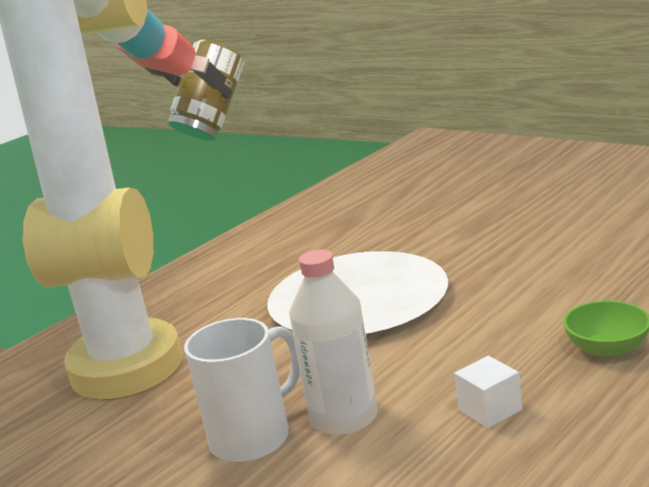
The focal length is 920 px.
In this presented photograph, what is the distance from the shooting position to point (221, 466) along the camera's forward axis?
831 mm

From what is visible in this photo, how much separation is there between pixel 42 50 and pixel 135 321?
294 millimetres

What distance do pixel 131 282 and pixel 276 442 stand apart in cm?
24.6

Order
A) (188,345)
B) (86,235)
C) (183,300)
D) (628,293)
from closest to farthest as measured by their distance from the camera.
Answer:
(188,345)
(86,235)
(628,293)
(183,300)

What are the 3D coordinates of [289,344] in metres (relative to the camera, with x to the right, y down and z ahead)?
(-0.033, 0.096, 0.875)

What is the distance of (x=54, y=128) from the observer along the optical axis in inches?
34.89

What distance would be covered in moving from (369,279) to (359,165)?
45.0cm

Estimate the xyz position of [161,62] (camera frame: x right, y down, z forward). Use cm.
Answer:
(-22.3, -24.8, 125.5)

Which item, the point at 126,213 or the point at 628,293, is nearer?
the point at 126,213

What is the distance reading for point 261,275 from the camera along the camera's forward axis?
1.20 meters

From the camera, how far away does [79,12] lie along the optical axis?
1.06m

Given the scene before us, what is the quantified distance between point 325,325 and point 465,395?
0.482 feet

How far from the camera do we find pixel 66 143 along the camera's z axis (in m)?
0.89

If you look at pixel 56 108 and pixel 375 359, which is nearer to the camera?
pixel 56 108

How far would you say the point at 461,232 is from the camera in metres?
1.22

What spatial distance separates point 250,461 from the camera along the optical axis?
2.728 feet

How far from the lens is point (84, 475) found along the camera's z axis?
852 millimetres
